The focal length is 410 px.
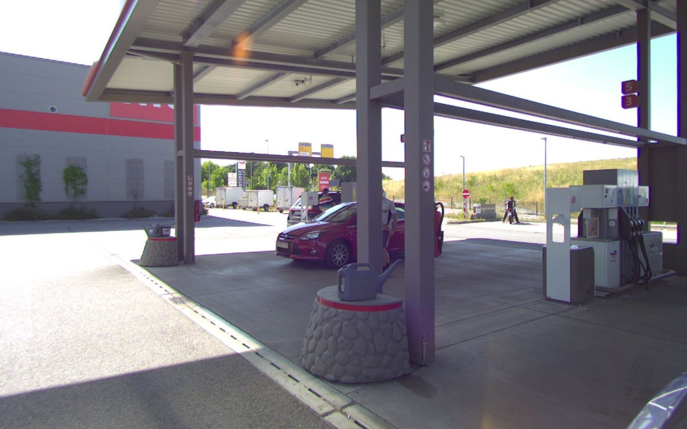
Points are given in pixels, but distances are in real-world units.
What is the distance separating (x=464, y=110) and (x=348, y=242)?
4399mm

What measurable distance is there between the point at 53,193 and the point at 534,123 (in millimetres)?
26725

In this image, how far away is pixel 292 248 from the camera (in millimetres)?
8817

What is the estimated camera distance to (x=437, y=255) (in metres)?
11.3

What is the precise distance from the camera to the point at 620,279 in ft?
22.2

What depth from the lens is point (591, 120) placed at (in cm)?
573

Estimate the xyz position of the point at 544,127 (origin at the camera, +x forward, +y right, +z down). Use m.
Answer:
(6.40, 3.07, -1.29)

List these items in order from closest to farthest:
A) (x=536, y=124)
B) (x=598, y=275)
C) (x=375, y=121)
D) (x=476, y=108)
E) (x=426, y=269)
(x=375, y=121), (x=476, y=108), (x=536, y=124), (x=598, y=275), (x=426, y=269)

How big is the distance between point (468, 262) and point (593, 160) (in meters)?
63.7

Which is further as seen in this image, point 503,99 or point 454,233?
point 454,233

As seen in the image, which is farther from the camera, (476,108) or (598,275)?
(598,275)

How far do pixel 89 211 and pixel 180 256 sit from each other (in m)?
18.5

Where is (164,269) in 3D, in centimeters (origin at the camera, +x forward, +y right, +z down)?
(858, -375, 111)

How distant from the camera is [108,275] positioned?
777 centimetres

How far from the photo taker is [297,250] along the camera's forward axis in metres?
8.76

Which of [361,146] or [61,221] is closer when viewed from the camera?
[361,146]

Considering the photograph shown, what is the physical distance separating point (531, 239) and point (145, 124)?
78.7 ft

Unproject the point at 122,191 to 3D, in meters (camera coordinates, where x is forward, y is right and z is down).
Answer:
(26.14, -14.26, -1.43)

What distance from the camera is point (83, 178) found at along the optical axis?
2463 centimetres

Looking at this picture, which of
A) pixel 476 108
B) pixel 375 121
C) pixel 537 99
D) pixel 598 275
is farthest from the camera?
pixel 598 275

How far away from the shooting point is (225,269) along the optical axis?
8.63 meters

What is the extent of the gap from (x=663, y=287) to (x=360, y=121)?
659 cm

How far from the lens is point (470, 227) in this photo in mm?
22157
